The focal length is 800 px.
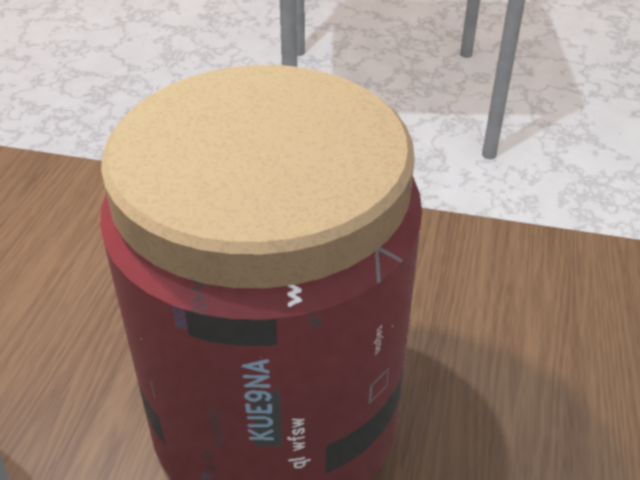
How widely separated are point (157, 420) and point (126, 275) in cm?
6.3

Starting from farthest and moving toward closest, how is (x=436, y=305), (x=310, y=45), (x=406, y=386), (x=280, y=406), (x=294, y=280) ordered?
(x=310, y=45)
(x=436, y=305)
(x=406, y=386)
(x=280, y=406)
(x=294, y=280)

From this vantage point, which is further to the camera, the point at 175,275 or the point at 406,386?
the point at 406,386

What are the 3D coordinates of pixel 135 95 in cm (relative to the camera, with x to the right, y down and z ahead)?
(-39.0, -30.5, 170.1)

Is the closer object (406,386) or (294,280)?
(294,280)

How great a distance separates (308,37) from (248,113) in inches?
67.86

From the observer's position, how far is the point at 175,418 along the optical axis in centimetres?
23.2

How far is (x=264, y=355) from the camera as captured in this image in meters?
0.200

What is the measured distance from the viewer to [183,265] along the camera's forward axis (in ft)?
0.619

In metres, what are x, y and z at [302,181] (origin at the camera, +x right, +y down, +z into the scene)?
(-0.004, -0.014, 0.198)

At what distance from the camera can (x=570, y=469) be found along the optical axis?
277mm

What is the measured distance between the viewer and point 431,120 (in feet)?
5.365

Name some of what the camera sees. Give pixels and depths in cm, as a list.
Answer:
- jar (264,271): 18.5 cm

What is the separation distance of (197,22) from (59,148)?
21.80 inches

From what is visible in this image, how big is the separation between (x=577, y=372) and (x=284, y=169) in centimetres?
16.6

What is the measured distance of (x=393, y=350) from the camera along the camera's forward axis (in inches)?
9.08

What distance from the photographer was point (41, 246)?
35.9 cm

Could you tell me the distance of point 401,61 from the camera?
1807 millimetres
